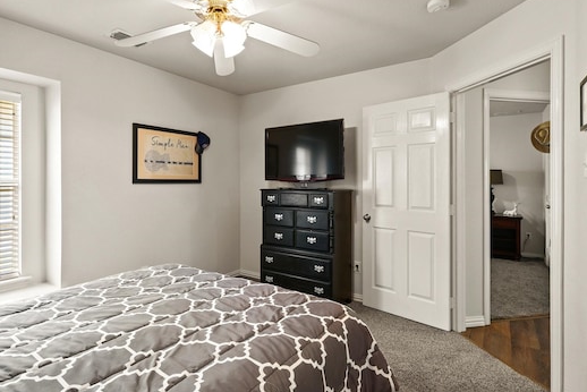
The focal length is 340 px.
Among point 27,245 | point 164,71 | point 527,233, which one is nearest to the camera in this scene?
point 27,245

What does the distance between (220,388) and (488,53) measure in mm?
2768

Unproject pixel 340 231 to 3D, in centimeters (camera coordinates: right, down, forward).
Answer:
(48, 36, 351)

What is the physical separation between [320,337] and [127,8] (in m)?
2.36

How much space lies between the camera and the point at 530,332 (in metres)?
3.07

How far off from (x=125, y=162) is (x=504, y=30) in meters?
3.29

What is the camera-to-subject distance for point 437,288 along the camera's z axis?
305 cm

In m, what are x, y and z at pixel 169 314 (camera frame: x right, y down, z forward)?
(-0.60, 0.56, 1.63)

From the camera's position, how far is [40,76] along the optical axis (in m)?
2.52

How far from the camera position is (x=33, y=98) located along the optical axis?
2698 mm

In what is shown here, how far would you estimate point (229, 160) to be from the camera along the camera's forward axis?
4.40m

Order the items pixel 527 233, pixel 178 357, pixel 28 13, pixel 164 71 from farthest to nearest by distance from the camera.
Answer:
1. pixel 527 233
2. pixel 164 71
3. pixel 28 13
4. pixel 178 357

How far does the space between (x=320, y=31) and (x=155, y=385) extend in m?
2.52

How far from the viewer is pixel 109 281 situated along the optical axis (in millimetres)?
2094

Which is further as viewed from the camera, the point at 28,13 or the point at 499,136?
the point at 499,136

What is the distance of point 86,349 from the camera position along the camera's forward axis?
1293 mm

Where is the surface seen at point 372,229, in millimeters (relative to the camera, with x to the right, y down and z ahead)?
(799, 335, 3512)

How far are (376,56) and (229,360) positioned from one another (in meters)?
2.92

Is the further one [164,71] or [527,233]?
[527,233]

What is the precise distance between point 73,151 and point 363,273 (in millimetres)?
2970

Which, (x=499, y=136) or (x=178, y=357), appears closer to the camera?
(x=178, y=357)

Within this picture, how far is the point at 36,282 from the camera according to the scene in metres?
2.80

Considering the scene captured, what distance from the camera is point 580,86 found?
5.95ft
